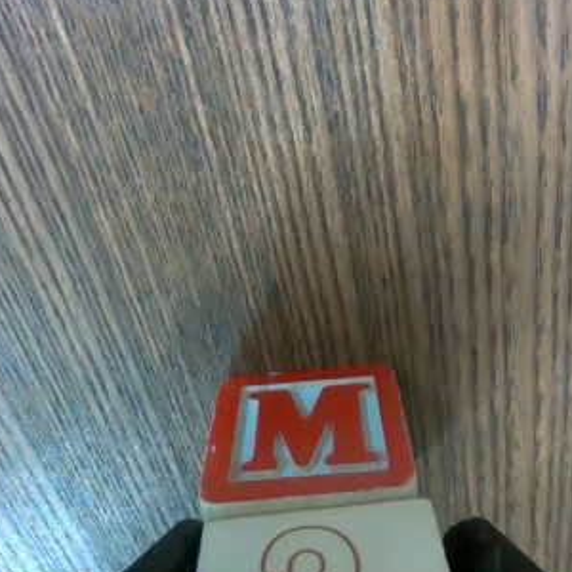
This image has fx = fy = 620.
For my lab report, what is the width of the top cube? Use millimeters. Spell it out.
Twenty-nine millimetres
How far from the camera would you say the top cube is? Use millimeters. Spell it out.
Ninety-three millimetres
